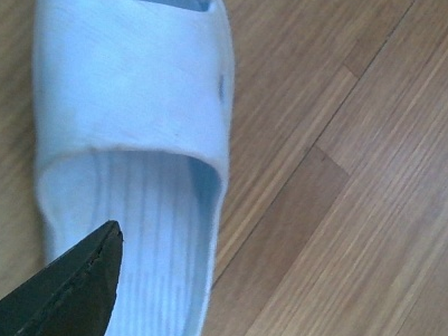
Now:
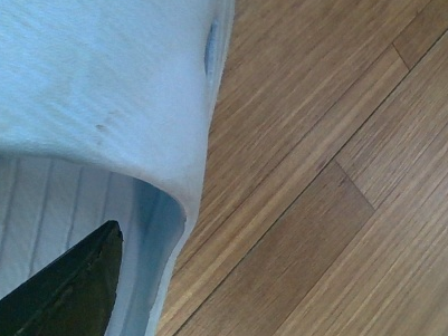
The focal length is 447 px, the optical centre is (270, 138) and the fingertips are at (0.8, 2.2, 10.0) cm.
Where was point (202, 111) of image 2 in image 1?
[222, 123]
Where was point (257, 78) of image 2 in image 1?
[255, 100]
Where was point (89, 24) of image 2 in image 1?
[164, 88]
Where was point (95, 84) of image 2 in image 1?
[171, 115]
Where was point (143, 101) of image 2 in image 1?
[193, 120]
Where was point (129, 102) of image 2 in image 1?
[187, 122]
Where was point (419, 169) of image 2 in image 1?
[378, 144]
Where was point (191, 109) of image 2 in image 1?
[216, 122]
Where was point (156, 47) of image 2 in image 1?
[195, 93]
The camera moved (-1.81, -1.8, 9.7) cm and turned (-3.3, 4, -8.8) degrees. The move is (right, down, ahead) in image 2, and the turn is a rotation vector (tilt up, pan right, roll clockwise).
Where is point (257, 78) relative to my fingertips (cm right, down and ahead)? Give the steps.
Match in image 1: (255, 100)
Lens distortion: small
Without the rotation = (255, 100) rotated by (3.3, -4, 8.8) degrees = (232, 69)
Parallax in x = 232 − 257 = -25 px
Pixels from centre = 232 − 270 = -38 px
Depth = (focal length × move right − pixels from centre × move ahead) / parallax = (447 × (-1.81) − (-38) × 9.7) / (-25) = (-809.07 − (-368.6)) / (-25) = -440.47 / (-25) = 17.6 cm
Right of the camera = (x − centre x) × depth / focal length = (257 − 270) × 17.6 / 447 = -0.5 cm
Down from the camera = (y − centre y) × depth / focal length = (78 − 138) × 17.6 / 447 = -2.4 cm
Offset = (right, down, depth) − fingertips = (-0.5, -2.4, 17.6) − (0.8, 2.2, 10.0) = (-1.3, -4.6, 7.6) cm
Between the fingers? no
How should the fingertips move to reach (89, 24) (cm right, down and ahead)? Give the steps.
Match in image 1: (164, 88)
Lens distortion: small
Without the rotation = (164, 88) rotated by (3.3, -4, 8.8) degrees = (141, 42)
Parallax in x = 141 − 89 = 52 px
Pixels from centre = 141 − 270 = -129 px
Depth = (focal length × move right − pixels from centre × move ahead) / parallax = (447 × (-1.81) − (-129) × 9.7) / 52 = (-809.07 − (-1251.3)) / 52 = 442.23 / 52 = 8.5 cm
Right of the camera = (x − centre x) × depth / focal length = (89 − 270) × 8.5 / 447 = -3.4 cm
Down from the camera = (y − centre y) × depth / focal length = (24 − 138) × 8.5 / 447 = -2.2 cm
Offset = (right, down, depth) − fingertips = (-3.4, -2.2, 8.5) − (0.8, 2.2, 10.0) = (-4.2, -4.4, -1.5) cm
Between the fingers? no
